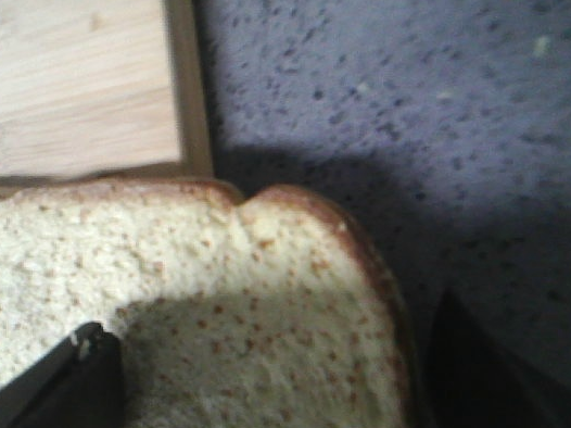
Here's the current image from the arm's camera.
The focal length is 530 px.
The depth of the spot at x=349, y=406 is 0.11 meters.
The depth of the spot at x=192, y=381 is 0.12 meters.
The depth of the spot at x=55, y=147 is 0.16 meters.
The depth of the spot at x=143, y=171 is 0.14 meters.
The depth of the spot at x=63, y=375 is 0.09 meters.
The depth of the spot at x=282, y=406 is 0.12 meters.
